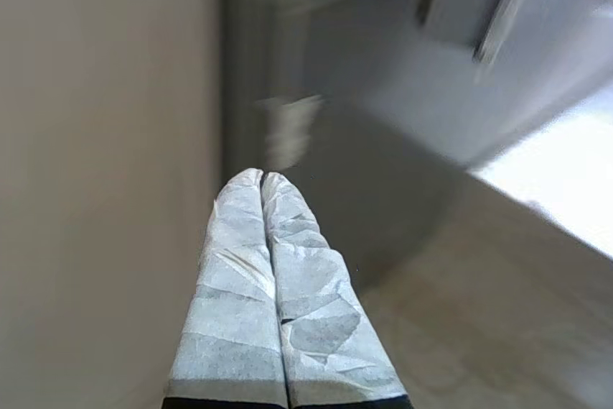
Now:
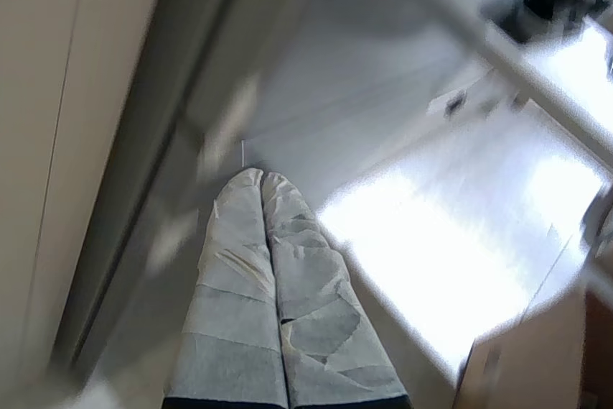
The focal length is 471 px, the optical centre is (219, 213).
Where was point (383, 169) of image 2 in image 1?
[573, 119]
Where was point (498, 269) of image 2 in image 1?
out of view
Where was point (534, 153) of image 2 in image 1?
out of view
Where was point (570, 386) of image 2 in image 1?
out of view
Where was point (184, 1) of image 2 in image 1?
out of view
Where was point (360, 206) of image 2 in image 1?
[546, 161]
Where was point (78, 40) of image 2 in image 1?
out of view
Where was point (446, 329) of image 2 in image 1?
out of view
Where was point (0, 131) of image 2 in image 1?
out of view
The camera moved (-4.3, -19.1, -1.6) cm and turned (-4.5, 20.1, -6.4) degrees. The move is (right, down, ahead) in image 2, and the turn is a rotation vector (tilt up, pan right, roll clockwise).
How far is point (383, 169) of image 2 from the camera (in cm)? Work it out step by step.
Same point in image 1: (573, 119)
Lens distortion: small
Corrected for the turn = (573, 119) rotated by (4.5, -20.1, 6.4) degrees = (373, 125)
Shift in y = 125 - 169 = -44 px
Pixels from centre = 125 - 213 = -88 px
Depth = (focal length × move down - pixels from centre × move ahead) / shift = (471 × (-19.1) - (-88) × (-1.6)) / (-44) = (-8996.1 - 140.8) / (-44) = -9136.9 / (-44) = 207.7 cm
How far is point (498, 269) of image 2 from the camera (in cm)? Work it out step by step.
Same point in image 1: out of view, so can't triangulate
Depth by eye ≈ 188.0 cm
